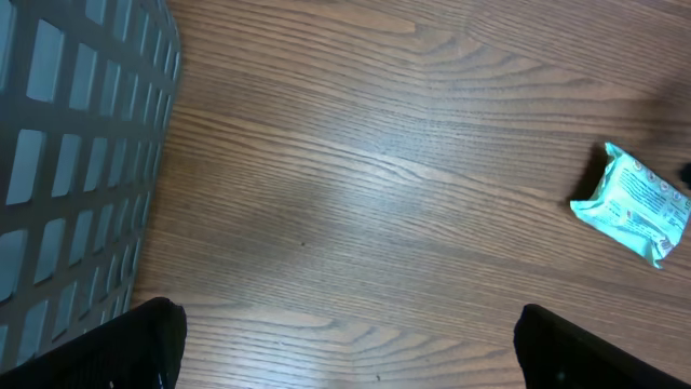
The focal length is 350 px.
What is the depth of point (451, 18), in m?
0.321
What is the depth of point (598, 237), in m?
0.358
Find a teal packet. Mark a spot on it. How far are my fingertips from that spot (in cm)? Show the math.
Where the fingertips would meet: at (344, 320), depth ≈ 9.5 cm
Teal packet: at (637, 209), depth ≈ 33.2 cm
Ahead = object depth - fingertip depth = 33.2 - 9.5 = 23.7 cm
Right of the fingertips ≈ 27.9 cm
Down from the fingertips ≈ -2.1 cm
Distance = sqrt(ahead^2 + right^2 + down^2) = sqrt(23.7^2 + 27.9^2 + (-2.1)^2) = 36.7 cm
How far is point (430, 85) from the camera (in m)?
0.324
